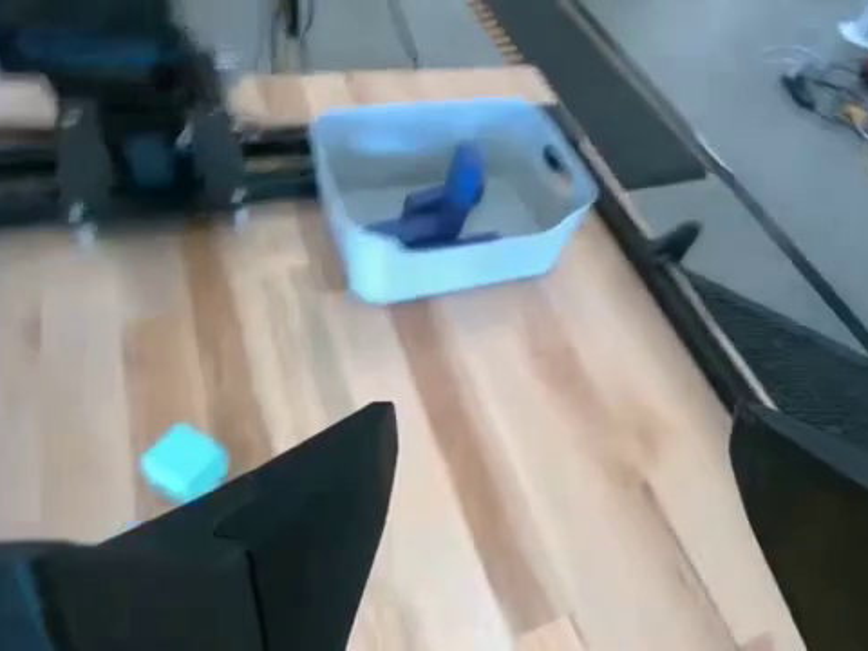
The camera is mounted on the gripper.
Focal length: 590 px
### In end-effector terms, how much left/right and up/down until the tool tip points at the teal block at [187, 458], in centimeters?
Left 18.8 centimetres; down 12.3 centimetres.

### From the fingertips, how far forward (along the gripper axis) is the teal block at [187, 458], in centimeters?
17.8 centimetres.

